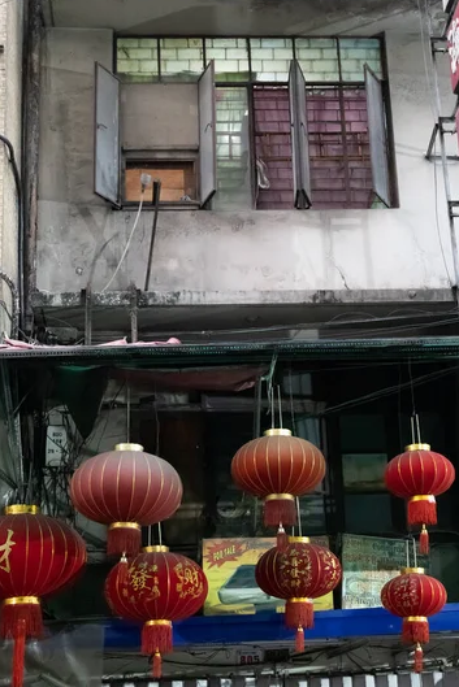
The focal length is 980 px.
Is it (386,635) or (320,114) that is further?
(320,114)

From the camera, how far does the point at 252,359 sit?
926 centimetres

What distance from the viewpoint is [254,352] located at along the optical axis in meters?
9.09

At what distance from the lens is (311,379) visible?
1305 cm

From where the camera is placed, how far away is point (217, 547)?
11074 mm

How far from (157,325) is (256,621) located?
4.32m

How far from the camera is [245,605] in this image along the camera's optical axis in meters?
10.6

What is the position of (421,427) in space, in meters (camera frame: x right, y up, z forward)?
(2.53, -1.11, 12.97)

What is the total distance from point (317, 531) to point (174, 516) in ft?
5.90

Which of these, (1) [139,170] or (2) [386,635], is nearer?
(2) [386,635]

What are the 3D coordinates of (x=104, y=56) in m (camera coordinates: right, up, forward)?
(-1.70, 3.91, 13.38)

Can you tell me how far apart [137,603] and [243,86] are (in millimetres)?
7876

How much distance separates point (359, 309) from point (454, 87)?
115 inches

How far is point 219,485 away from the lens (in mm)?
12407

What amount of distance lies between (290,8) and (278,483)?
7.70m

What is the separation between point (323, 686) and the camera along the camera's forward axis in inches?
452

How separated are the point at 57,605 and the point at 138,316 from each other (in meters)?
3.59

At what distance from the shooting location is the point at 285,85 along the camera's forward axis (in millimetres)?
13490

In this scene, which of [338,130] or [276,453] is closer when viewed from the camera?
[276,453]

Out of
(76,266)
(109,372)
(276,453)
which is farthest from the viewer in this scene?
(76,266)

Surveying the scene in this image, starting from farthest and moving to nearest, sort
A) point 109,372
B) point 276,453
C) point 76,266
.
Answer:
point 76,266, point 109,372, point 276,453

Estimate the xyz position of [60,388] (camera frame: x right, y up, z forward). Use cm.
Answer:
(-167, -45, 976)

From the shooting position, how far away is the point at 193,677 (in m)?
11.4
